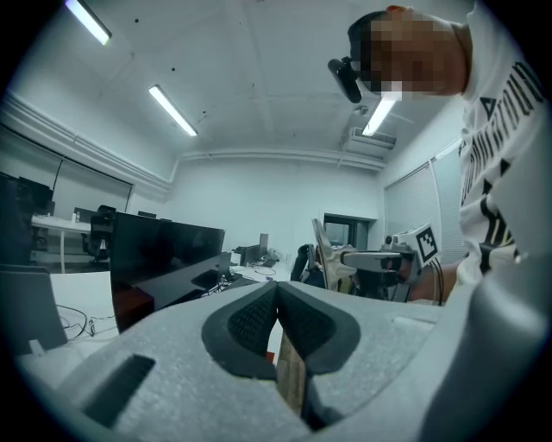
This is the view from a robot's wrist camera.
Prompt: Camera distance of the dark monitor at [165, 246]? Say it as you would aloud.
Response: thirty-eight centimetres

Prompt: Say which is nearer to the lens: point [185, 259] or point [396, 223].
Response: point [185, 259]

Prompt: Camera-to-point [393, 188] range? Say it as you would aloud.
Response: two hundred one centimetres

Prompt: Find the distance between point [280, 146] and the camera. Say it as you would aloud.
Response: two hundred sixty-one centimetres

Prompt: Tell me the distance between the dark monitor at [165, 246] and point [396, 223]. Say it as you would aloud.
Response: three hundred five centimetres

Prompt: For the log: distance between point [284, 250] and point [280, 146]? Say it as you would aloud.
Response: two hundred twenty-six centimetres

